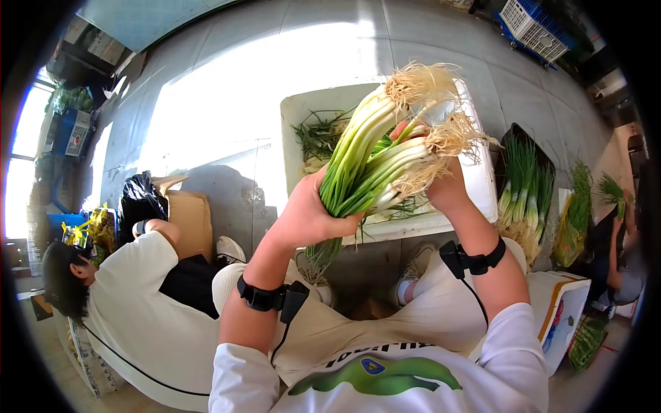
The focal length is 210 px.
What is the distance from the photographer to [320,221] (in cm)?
23.5

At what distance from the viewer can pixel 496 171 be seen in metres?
0.720

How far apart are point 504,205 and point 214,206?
1.191 meters

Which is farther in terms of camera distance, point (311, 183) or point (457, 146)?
point (311, 183)

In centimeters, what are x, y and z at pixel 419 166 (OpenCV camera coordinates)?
(8.6, -4.7, 19.1)

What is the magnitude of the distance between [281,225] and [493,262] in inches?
12.06

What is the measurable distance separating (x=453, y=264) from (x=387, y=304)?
506 mm

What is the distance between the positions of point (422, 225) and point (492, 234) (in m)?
0.241

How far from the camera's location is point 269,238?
266 millimetres

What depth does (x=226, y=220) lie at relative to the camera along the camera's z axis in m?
0.842

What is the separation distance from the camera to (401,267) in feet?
2.543

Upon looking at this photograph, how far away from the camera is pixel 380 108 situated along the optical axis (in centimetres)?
14.5

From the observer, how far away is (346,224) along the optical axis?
237mm

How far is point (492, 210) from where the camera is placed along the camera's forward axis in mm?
454

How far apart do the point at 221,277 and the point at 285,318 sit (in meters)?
0.170

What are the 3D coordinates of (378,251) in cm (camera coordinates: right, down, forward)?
(17.9, 14.1, 78.5)

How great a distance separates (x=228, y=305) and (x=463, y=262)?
1.248ft

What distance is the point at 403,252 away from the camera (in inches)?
30.40

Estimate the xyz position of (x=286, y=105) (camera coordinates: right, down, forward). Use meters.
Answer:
(-0.126, -0.308, 0.536)
